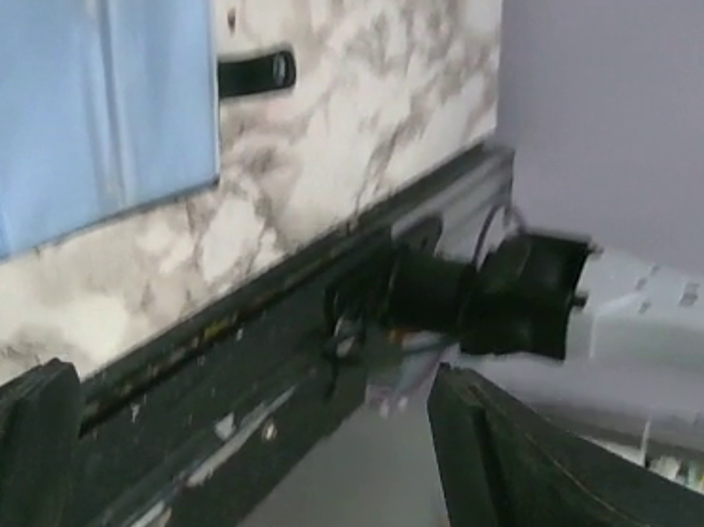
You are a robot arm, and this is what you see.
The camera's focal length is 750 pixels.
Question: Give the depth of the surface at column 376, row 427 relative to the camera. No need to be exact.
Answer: It's 25 inches away.

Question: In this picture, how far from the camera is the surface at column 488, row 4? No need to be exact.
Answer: 28 inches, roughly.

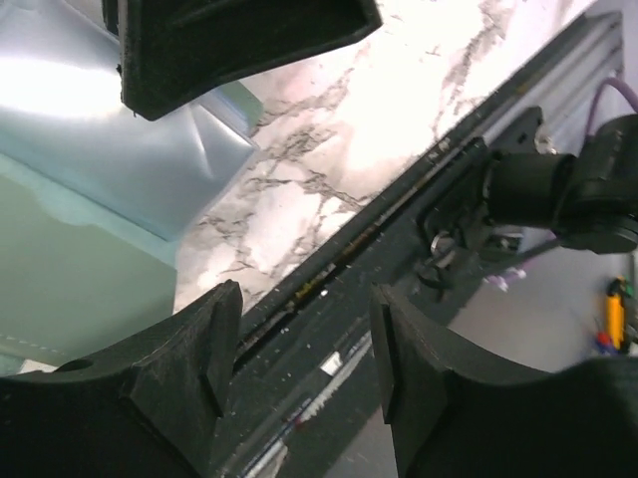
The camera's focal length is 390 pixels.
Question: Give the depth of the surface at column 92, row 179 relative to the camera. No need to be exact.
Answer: It's 7 inches away.

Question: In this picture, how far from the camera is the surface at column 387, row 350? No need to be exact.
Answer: 5 inches, roughly.

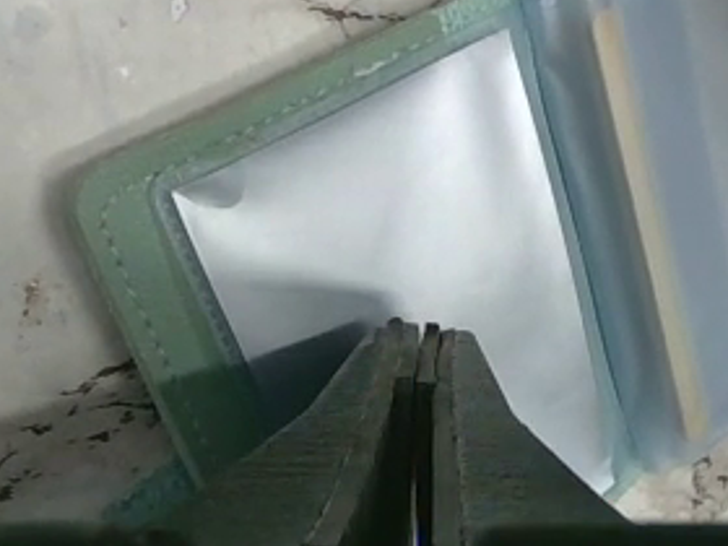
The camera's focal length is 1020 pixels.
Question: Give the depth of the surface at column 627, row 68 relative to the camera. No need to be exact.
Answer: It's 6 inches away.

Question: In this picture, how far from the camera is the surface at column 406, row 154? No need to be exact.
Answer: 6 inches, roughly.

